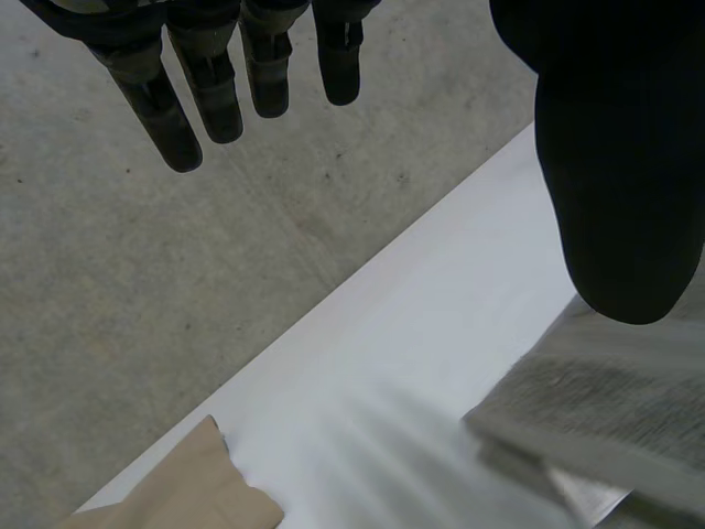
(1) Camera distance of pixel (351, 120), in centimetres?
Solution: Close to 70.8 cm.
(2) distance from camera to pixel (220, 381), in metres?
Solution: I'd estimate 0.640 m.
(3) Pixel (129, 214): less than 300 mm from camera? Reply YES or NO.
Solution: NO.
